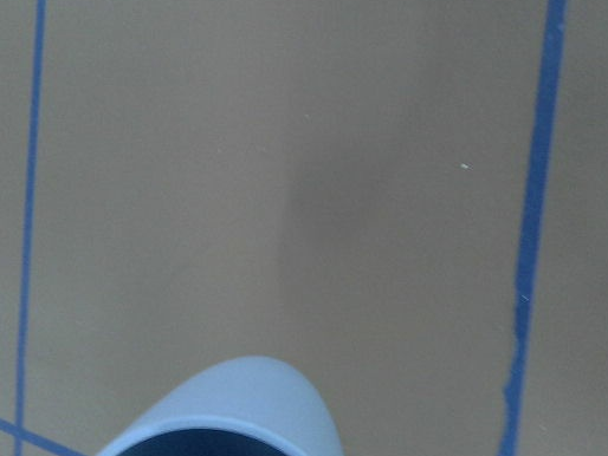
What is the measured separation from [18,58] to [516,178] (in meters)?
0.42

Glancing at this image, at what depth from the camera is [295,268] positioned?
0.36m

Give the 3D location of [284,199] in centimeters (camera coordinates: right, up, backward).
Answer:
(-1.3, 1.9, -36.3)

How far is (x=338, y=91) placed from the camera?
1.131ft

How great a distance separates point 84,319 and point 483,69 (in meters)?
0.35

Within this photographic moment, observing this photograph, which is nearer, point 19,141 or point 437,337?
point 437,337

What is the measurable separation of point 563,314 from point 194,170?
25.7 centimetres

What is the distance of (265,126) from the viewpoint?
0.37 m

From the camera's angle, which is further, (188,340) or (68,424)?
(68,424)

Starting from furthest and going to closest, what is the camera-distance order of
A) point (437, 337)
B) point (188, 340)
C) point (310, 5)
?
1. point (188, 340)
2. point (310, 5)
3. point (437, 337)

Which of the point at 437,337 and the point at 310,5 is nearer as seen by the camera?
the point at 437,337

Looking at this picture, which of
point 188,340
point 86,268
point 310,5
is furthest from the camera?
point 86,268

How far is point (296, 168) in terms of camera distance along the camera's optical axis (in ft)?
1.18

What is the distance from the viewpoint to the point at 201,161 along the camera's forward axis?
392 millimetres

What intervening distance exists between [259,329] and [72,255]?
18.4 centimetres

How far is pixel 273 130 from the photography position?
0.37m

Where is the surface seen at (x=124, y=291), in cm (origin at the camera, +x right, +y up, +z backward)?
(-14.1, -5.0, -42.8)

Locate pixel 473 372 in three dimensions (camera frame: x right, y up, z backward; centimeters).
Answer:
(9.7, -8.3, -31.2)

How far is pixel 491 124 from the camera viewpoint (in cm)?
30.5

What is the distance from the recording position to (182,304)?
1.319 ft

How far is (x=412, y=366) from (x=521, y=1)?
21.5cm

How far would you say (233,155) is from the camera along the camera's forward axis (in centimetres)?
38.0

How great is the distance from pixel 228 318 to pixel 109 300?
0.11 m
